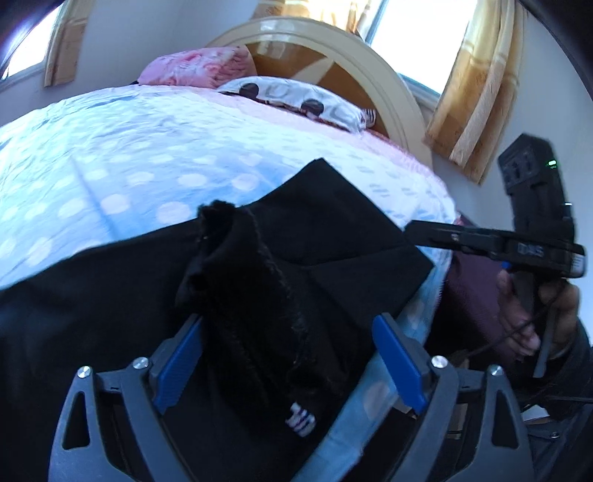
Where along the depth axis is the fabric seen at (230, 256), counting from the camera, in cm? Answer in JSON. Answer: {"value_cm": 11}
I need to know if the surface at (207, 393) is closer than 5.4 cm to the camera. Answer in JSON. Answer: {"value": false}
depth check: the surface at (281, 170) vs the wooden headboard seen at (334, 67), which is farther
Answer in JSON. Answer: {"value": "wooden headboard seen at (334, 67)"}
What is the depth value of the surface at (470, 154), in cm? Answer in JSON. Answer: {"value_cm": 59}
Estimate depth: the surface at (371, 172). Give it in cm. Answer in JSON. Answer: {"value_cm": 32}
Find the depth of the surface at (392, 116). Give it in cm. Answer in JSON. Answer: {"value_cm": 80}
